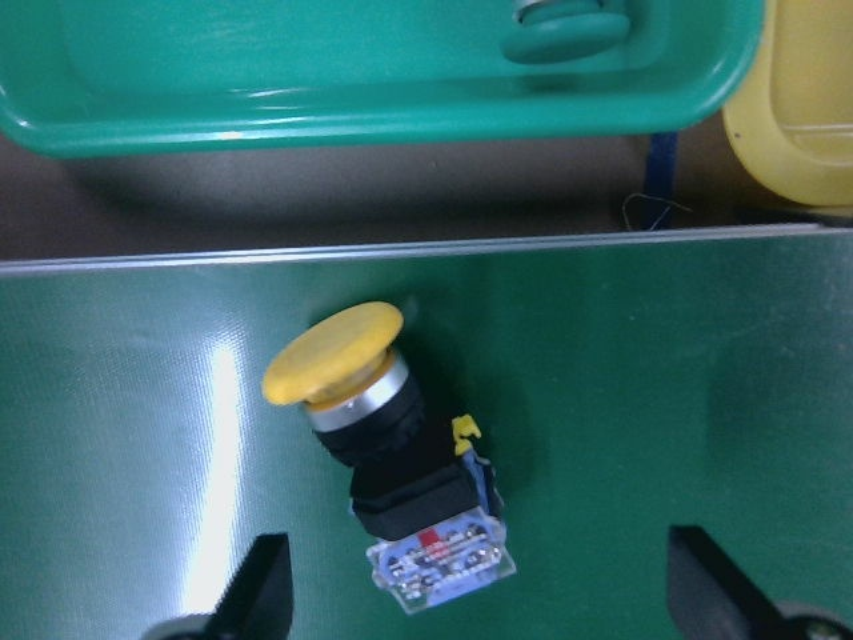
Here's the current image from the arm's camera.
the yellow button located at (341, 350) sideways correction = 3 centimetres to the left.
